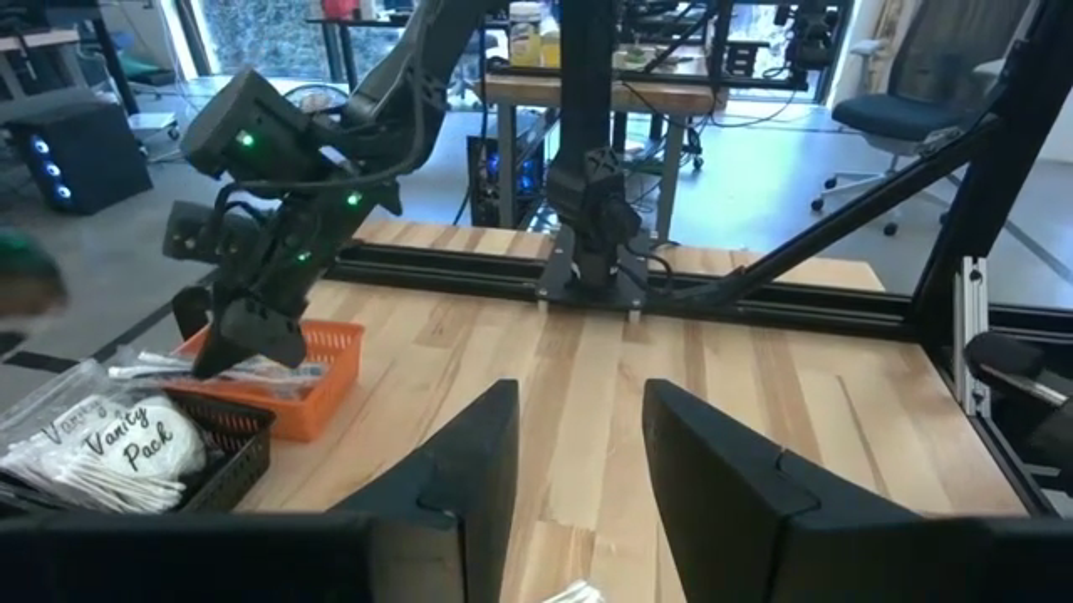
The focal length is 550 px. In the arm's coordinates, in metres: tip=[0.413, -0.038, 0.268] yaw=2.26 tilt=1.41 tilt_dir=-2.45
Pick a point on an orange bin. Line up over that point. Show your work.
Orange bin: pixel (319, 372)
Spot straight below the gripper: below the image
Offset right in the image ≈ -0.210 m
Offset up in the image ≈ 0.309 m
Image right, in the arm's axes = (cos(yaw), sin(yaw)) = (cos(2.26), sin(2.26)) = (-0.636, 0.772)
Image up, in the arm's axes = (-sin(yaw), cos(yaw)) = (-0.772, -0.636)
Move = offset right · image right + offset up · image up = -0.210 · (-0.636, 0.772) + 0.309 · (-0.772, -0.636) = (-0.105, -0.359) m
Goal = tip + move = (0.413, -0.038) + (-0.105, -0.359) = (0.308, -0.397) m
Distance to move = √((-0.105)² + (-0.359)²) = 0.374 m
Lined up to begin with (within 0.02 m)? 0.374 ≥ 0.02, so no
